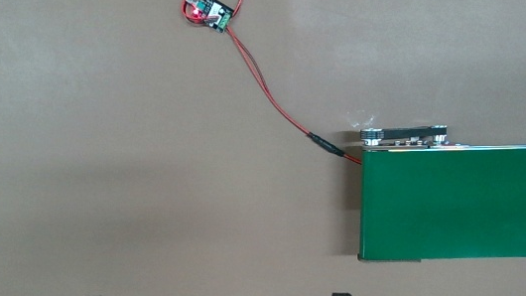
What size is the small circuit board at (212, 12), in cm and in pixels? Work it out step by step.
Physical size ≈ 5.0 cm
Edge pixels: (196, 3), (227, 21)
Apparent size = sqrt((227 - 196)^2 + (21 - 3)^2) = 36 px
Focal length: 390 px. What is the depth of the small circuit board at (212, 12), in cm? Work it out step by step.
Distance from the camera = focal length * physical size / apparent size = 390 * 5.0 / 36 = 54.2 cm
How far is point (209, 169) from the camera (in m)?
0.572
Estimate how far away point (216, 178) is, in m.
0.574
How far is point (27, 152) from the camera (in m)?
0.575
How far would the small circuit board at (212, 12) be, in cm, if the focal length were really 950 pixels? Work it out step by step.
Distance from the camera = focal length * physical size / apparent size = 950 * 5.0 / 36 = 131.9 cm
